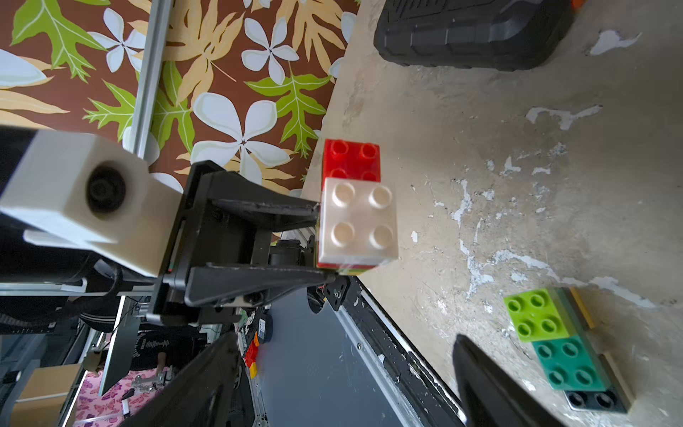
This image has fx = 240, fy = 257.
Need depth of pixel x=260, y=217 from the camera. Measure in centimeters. 17.3 centimeters, roughly.
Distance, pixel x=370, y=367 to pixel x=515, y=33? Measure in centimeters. It comes to 45.3 centimeters.
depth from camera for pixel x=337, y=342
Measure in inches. Roughly 19.0 inches.
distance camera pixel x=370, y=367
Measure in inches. The depth is 15.9 inches.
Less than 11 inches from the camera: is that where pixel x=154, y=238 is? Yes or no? Yes
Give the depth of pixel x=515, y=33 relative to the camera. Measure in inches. Approximately 9.1 inches.
